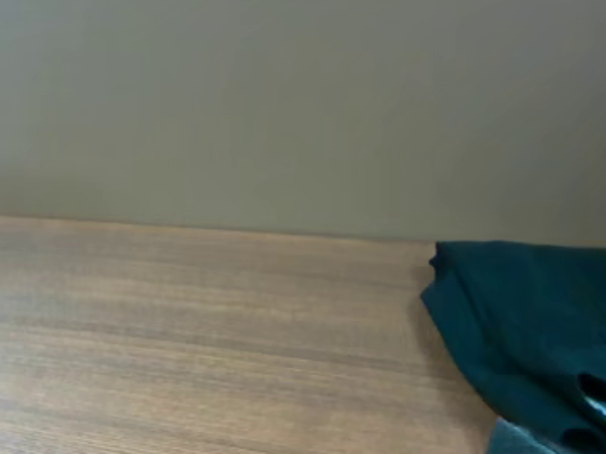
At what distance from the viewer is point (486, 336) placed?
414 millimetres

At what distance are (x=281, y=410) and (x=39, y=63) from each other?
0.466 meters

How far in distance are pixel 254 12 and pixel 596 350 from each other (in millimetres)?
407

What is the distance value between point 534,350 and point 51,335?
36.8 centimetres

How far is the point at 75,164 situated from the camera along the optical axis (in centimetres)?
63.6

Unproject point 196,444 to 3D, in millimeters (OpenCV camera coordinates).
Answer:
(-68, 139, 339)

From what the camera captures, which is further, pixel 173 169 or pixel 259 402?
pixel 173 169

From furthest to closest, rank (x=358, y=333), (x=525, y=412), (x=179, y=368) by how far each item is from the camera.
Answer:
(x=358, y=333), (x=179, y=368), (x=525, y=412)

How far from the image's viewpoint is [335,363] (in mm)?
424

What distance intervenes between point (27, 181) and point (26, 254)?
0.120 metres

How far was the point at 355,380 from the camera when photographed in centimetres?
40.6

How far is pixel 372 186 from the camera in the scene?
0.610 metres

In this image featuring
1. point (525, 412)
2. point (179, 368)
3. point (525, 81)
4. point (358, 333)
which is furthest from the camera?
point (525, 81)

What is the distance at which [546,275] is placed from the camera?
0.450 meters

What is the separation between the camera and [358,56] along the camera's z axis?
21.57 inches

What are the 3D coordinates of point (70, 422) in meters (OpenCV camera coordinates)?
(-0.157, 0.133, 0.349)

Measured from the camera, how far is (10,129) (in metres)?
0.623

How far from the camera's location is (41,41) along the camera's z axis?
57.1 cm

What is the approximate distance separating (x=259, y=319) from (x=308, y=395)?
10.4cm

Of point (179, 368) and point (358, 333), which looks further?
point (358, 333)

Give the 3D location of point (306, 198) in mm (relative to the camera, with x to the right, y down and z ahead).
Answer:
(2, -32, 624)

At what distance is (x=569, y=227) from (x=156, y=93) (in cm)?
46.0

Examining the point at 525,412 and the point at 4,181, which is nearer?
the point at 525,412
